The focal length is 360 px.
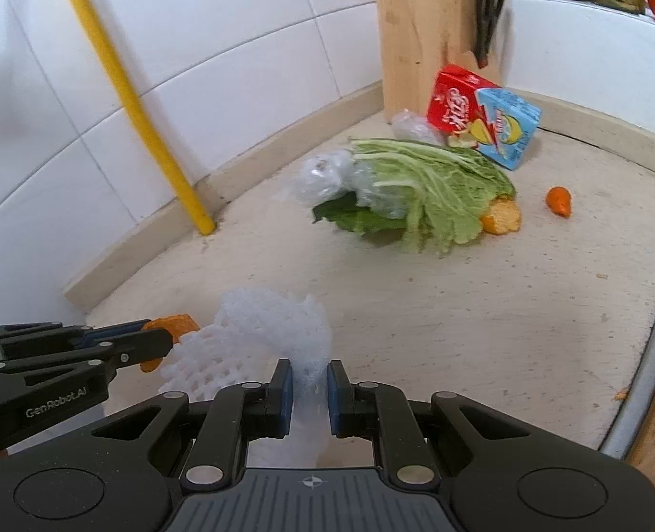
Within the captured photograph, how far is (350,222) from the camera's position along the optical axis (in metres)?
0.283

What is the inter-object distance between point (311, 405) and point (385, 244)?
188mm

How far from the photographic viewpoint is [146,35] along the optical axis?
11.16 inches

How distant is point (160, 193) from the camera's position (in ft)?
1.234

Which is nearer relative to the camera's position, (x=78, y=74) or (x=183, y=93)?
(x=78, y=74)

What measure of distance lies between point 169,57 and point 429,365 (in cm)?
38.4

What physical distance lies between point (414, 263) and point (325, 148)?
9.94 inches

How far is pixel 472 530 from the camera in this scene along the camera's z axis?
0.129 feet

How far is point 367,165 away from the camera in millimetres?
251

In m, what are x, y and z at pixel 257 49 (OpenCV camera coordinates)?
(-0.081, -0.262, 0.368)

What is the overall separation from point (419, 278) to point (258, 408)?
19.2 centimetres

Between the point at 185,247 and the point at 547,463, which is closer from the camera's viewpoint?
the point at 547,463

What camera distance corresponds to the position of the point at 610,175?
0.275 meters

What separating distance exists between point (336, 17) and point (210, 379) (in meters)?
0.476

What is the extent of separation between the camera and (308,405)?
12.6cm

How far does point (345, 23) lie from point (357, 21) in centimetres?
2.3

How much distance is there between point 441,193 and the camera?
0.255m

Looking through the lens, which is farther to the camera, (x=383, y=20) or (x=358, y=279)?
(x=383, y=20)

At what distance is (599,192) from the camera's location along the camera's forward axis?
0.264 metres

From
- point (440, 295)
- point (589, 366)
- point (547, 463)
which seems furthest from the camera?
point (440, 295)

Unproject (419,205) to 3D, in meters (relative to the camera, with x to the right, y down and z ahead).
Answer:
(0.068, -0.045, 0.255)

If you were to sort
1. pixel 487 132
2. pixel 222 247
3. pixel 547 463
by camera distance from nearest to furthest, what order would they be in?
pixel 547 463 < pixel 487 132 < pixel 222 247

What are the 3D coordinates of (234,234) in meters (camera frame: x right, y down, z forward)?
(-0.098, -0.034, 0.368)
